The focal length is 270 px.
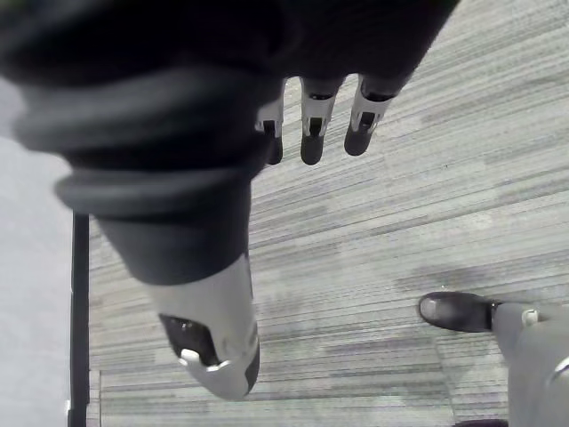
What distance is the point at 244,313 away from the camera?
0.087m

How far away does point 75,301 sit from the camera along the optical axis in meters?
0.840

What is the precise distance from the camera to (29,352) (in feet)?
2.309

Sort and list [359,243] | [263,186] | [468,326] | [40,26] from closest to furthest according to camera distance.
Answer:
1. [40,26]
2. [468,326]
3. [359,243]
4. [263,186]

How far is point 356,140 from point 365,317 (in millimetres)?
517

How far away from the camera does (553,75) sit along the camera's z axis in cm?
54.9

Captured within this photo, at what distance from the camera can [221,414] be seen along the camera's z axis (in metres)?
0.653

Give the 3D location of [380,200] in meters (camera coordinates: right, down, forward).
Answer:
(0.241, -0.053, 0.625)

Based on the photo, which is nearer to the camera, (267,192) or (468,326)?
(468,326)

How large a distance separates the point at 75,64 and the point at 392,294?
627 millimetres

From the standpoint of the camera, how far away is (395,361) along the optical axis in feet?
1.790

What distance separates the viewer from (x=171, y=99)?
0.138 feet

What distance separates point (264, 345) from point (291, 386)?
0.348 feet

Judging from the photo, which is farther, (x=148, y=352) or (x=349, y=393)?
(x=148, y=352)

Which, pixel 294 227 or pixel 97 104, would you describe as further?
pixel 294 227

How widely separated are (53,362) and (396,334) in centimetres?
90.5

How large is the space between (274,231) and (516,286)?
0.511 m

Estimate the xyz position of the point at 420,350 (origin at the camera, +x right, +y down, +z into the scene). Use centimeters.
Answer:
(28.5, 25.3, 53.5)

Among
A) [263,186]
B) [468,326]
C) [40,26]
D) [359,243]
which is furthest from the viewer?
[263,186]

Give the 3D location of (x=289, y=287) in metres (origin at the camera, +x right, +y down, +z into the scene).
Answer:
(0.030, 0.159, 0.663)

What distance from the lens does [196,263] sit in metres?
0.066

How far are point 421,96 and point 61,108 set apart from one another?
2.527 feet

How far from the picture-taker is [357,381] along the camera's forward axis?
1.845ft
